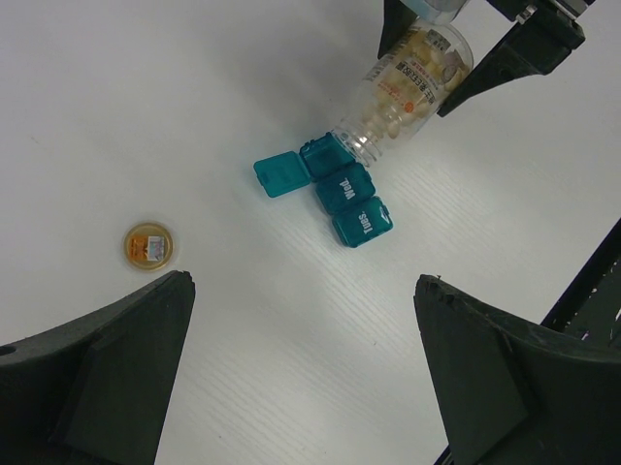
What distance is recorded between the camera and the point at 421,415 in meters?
0.305

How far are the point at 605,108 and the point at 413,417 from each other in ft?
1.041

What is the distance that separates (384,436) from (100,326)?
27.6cm

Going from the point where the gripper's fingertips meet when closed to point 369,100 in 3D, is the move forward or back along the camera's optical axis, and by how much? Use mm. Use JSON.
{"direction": "forward", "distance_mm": 91}

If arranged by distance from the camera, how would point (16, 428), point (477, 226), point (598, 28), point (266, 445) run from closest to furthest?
point (16, 428)
point (266, 445)
point (477, 226)
point (598, 28)

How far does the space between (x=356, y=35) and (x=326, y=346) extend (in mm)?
258

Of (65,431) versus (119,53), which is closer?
(65,431)

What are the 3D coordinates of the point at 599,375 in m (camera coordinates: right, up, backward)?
(0.043, -0.021, -0.056)

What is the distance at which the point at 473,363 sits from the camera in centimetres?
9.8

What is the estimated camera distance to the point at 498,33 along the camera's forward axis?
33.0 centimetres

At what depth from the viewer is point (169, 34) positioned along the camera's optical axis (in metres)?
0.302

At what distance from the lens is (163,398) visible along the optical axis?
0.120 m

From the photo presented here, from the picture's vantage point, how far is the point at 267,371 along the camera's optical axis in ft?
0.966

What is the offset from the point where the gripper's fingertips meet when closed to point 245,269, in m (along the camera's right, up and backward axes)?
(-0.048, -0.009, -0.148)

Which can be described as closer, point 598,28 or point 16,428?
point 16,428

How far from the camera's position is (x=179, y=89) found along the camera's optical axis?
11.84 inches

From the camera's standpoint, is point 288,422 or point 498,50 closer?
point 498,50

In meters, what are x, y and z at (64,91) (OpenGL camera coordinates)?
(-0.191, 0.111, -0.292)

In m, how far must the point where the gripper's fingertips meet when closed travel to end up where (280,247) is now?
0.153

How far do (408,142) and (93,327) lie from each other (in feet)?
0.922

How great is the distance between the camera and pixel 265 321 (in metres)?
0.297

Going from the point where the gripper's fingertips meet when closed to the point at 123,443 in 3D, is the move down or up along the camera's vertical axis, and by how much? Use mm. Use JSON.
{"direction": "down", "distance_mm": 34}

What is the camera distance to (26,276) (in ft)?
0.922

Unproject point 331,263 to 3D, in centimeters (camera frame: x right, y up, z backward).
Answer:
(1.6, -2.3, -30.4)

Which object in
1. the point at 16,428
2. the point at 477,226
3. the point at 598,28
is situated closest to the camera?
the point at 16,428

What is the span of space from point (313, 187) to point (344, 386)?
0.523 feet

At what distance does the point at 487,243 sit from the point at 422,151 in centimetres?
9.5
